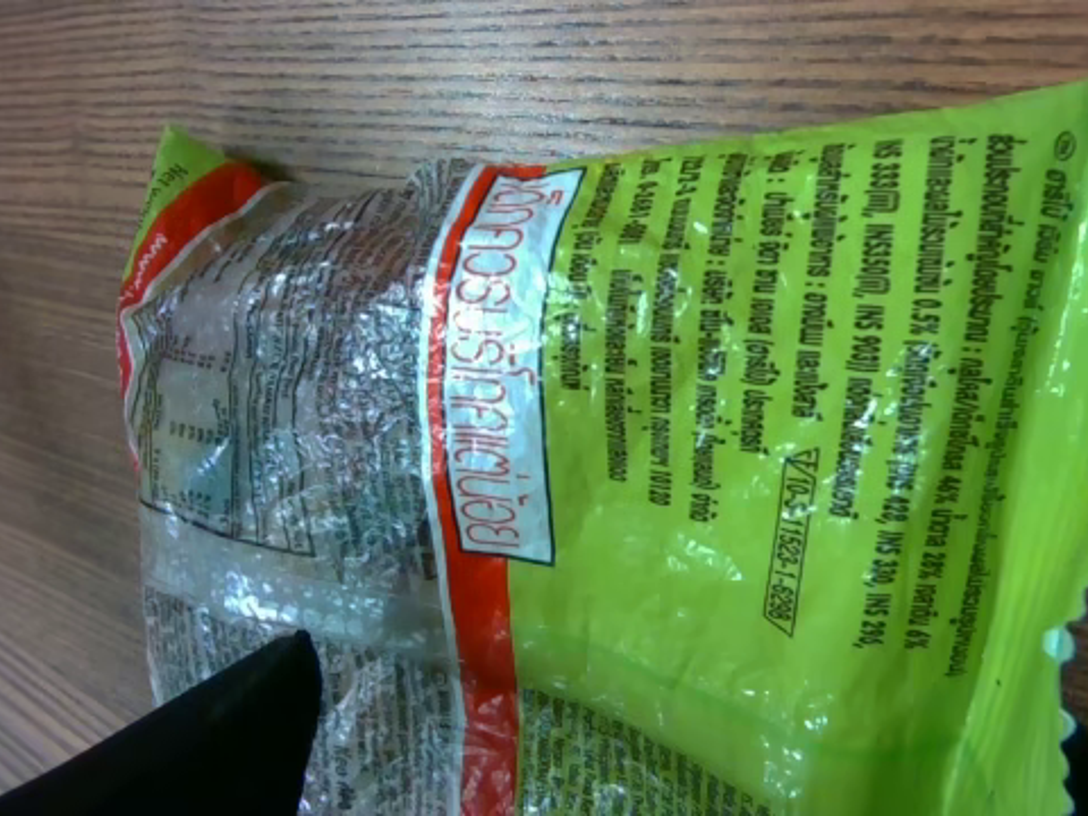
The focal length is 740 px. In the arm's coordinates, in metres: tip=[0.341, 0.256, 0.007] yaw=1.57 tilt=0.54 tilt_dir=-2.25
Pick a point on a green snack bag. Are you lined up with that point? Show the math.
Green snack bag: at (672, 411)
Going straight down, the gripper lands at: (615, 675)
Error right in the image ≈ 0.012 m
Error up in the image ≈ 0.036 m
Image right, in the arm's axes = (cos(yaw), sin(yaw)) = (cos(1.57), sin(1.57)) = (0.001, 1.000)
Image up, in the arm's axes = (-sin(yaw), cos(yaw)) = (-1.000, 0.001)
Move = error right * image right + error up * image up = 0.012 * (0.001, 1.000) + 0.036 * (-1.000, 0.001) = (-0.036, 0.012) m
New position = tip + move = (0.341, 0.256) + (-0.036, 0.012) = (0.305, 0.268) m
Distance to move = sqrt((-0.036)^2 + 0.012^2) = 0.038 m
Lined up (within 0.02 m)? 0.038 >= 0.02, so no
